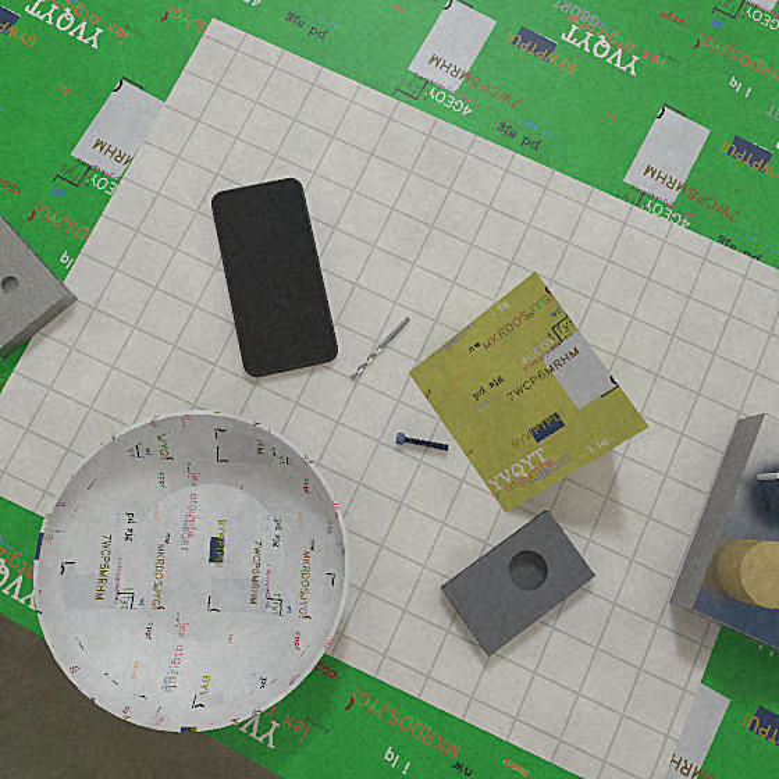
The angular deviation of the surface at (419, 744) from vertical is 90 deg.
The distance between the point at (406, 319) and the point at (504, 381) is 4 inches.
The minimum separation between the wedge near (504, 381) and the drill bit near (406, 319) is 1 inch.
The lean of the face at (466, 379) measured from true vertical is 52 deg.
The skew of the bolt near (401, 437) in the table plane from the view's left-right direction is 11 deg.
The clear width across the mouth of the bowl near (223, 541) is 8 inches.
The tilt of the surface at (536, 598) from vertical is 89 deg.
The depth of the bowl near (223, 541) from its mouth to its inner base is 2 inches.
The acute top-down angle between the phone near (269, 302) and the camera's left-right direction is 77 deg.
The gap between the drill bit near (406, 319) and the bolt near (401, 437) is 2 inches.
